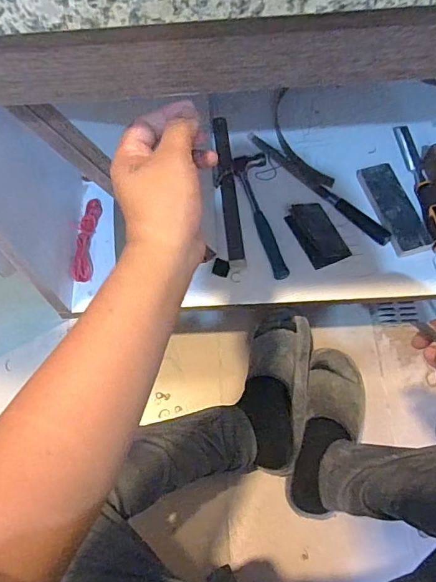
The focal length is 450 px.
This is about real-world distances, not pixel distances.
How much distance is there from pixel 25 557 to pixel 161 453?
384 millimetres

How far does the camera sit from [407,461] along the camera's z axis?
553 millimetres

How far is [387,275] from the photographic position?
2.534 feet

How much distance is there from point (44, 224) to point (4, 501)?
0.474 m

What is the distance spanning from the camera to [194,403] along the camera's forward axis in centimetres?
83.6

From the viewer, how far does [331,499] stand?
2.098 feet

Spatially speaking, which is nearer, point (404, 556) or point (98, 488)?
point (98, 488)

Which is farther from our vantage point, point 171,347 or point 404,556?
point 171,347

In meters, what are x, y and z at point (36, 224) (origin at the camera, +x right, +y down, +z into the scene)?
(-0.253, -0.090, 0.632)

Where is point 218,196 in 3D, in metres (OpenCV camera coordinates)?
(0.001, -0.169, 0.827)

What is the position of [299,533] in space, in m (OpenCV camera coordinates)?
(0.134, 0.399, 0.718)

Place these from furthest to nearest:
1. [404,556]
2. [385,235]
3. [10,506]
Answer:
[385,235] → [404,556] → [10,506]

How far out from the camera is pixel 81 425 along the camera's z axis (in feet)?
0.924

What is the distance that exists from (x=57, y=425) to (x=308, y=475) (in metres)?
0.547

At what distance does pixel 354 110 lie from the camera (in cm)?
90.9

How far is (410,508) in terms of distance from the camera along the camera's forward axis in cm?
53.4

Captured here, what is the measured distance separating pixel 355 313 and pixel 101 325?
0.709 m

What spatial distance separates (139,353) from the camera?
1.009ft

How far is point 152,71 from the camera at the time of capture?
344 millimetres

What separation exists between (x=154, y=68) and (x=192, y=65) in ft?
0.093

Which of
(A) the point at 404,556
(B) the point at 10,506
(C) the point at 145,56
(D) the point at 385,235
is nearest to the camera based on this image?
(B) the point at 10,506

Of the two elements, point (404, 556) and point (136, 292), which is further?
point (404, 556)
